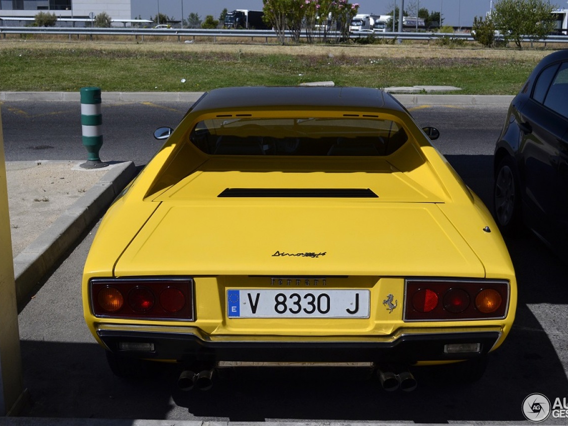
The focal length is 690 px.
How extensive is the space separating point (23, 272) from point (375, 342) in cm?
272

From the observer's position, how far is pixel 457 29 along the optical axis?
68.8m

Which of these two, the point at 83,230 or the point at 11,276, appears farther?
the point at 83,230

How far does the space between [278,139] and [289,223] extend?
144 cm

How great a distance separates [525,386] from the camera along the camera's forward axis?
343 cm

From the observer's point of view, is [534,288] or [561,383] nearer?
[561,383]

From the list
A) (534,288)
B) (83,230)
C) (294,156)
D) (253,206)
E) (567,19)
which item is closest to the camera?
(253,206)

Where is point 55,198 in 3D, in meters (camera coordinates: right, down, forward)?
(-2.18, -0.14, 6.60)

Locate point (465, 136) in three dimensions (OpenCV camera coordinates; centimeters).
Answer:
(275, -115, 1055)

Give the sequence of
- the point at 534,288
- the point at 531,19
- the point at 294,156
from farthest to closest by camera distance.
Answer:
the point at 531,19 → the point at 534,288 → the point at 294,156

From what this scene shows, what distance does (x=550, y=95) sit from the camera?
5.32 m

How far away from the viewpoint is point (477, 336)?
2.71m

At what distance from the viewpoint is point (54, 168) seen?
7.77 metres

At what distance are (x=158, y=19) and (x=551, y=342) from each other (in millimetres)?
79779

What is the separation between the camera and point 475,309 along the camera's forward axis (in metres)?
2.71

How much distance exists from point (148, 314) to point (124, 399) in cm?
75

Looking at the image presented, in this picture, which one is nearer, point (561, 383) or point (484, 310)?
point (484, 310)

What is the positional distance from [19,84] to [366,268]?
589 inches

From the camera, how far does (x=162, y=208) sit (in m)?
3.22

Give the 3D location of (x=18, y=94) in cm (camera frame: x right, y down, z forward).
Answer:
(-554, -247, 1441)

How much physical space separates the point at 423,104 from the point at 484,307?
39.7ft

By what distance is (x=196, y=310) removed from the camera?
2.69 meters

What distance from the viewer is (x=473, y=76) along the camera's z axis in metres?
18.8
